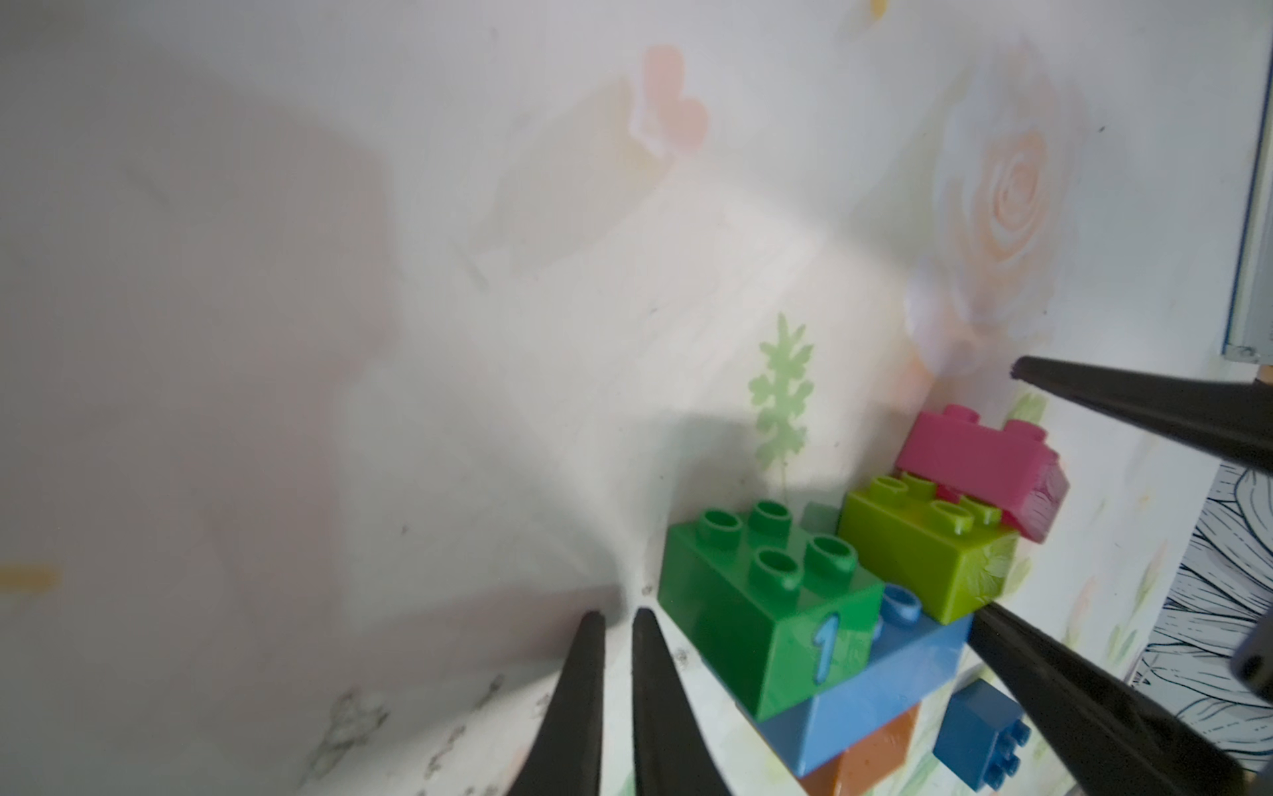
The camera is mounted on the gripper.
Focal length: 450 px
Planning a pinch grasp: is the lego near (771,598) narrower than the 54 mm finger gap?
Yep
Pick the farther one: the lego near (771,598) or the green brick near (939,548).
The green brick
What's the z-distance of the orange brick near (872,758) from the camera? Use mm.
109 mm
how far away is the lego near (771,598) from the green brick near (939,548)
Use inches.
2.4 in
